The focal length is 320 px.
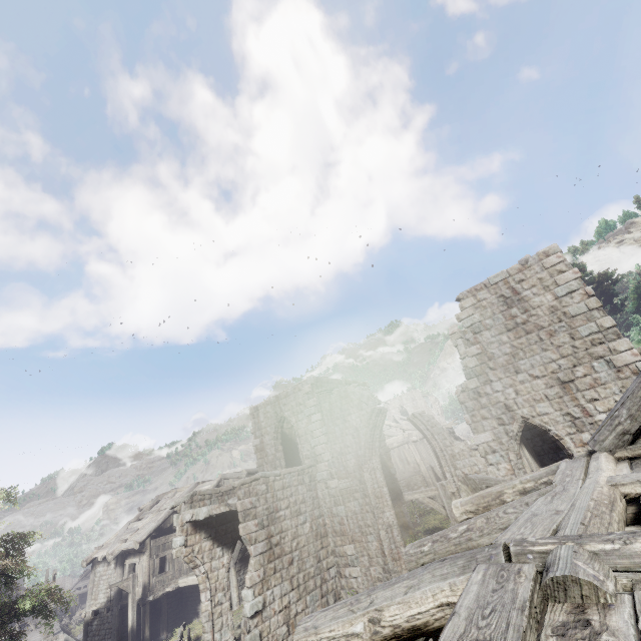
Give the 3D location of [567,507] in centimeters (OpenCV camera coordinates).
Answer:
(234, 177, 304)

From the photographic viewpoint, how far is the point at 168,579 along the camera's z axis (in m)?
21.1

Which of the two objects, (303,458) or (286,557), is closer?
(286,557)

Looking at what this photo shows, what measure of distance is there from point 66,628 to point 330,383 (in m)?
42.9

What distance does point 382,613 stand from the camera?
2.79 m

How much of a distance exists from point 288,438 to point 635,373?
18.6 meters

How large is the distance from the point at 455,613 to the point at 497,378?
1296 centimetres

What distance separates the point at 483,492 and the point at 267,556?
35.2 ft

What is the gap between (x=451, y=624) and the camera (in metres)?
1.69

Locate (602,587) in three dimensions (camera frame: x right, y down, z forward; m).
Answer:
(1.52, 1.44, 1.72)

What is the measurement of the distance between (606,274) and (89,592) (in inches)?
2576

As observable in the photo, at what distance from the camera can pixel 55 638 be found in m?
26.4

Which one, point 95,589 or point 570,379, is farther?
point 95,589

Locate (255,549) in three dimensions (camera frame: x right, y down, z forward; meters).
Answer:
(-2.58, 9.15, 12.82)

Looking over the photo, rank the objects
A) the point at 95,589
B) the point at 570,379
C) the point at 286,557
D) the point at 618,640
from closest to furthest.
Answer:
the point at 618,640 → the point at 570,379 → the point at 286,557 → the point at 95,589

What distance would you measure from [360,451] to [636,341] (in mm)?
26570

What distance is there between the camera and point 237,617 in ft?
63.3

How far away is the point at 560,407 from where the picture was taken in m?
11.6

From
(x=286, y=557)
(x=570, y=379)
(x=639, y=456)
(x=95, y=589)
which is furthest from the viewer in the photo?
(x=95, y=589)

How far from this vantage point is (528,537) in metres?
2.47

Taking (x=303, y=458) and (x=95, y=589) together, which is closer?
(x=303, y=458)

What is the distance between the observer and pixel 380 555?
14.5m

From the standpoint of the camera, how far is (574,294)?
11977 millimetres
